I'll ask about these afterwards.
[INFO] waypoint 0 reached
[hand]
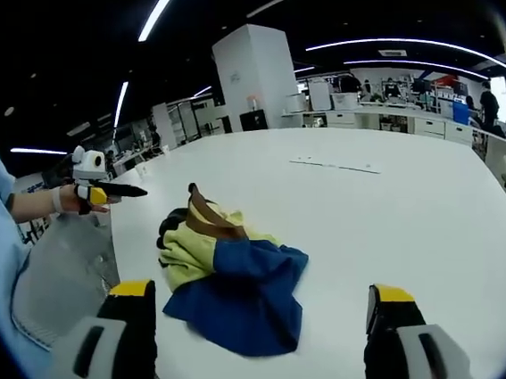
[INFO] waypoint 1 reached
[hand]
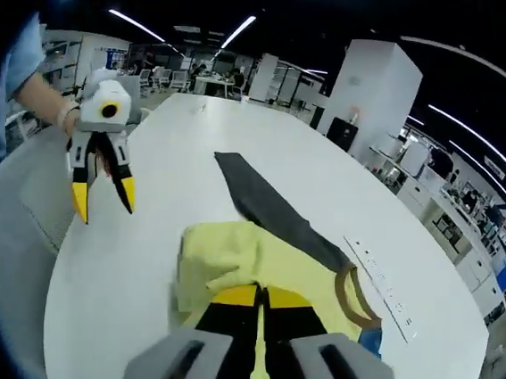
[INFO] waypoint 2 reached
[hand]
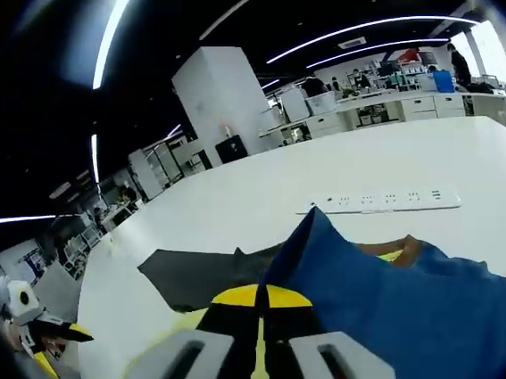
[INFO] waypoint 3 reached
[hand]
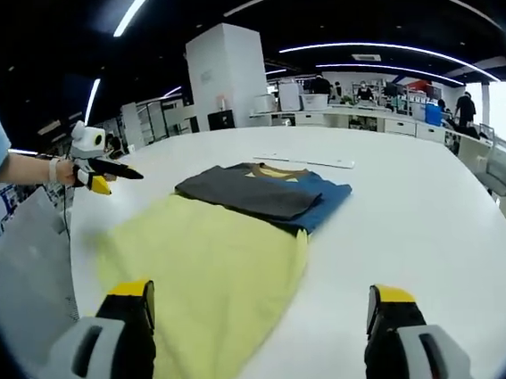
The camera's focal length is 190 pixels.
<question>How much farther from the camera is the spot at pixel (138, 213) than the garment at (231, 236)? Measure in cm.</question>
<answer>Roughly 10 cm.</answer>
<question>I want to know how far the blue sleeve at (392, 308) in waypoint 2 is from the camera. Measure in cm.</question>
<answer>The depth is 10 cm.</answer>
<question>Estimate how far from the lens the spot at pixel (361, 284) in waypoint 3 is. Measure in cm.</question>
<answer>It's 15 cm away.</answer>
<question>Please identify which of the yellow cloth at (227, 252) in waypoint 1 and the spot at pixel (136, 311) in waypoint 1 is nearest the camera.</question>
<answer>That would be the spot at pixel (136, 311) in waypoint 1.</answer>
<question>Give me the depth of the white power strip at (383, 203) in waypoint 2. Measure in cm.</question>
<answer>I'd say 25 cm.</answer>
